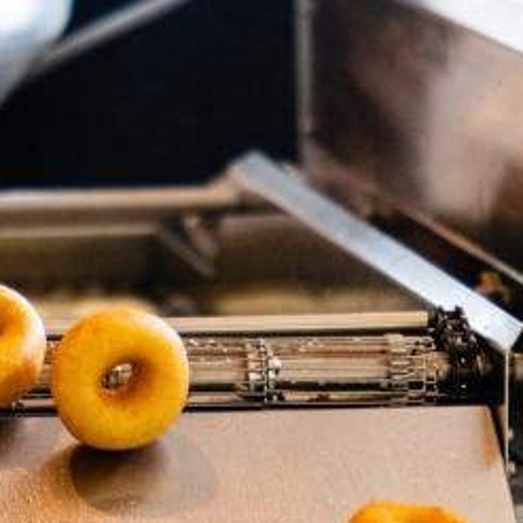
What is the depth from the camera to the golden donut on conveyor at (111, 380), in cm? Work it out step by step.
Opposite edges: (119, 305), (119, 454)
Actual size across the line of sight ~ 8.0 cm
Size in the image = 454 - 305 = 149 px
Focal length ~ 5330 px
Distance = focal length * actual size / size in the image = 5330 * 8.0 / 149 = 286.2 cm
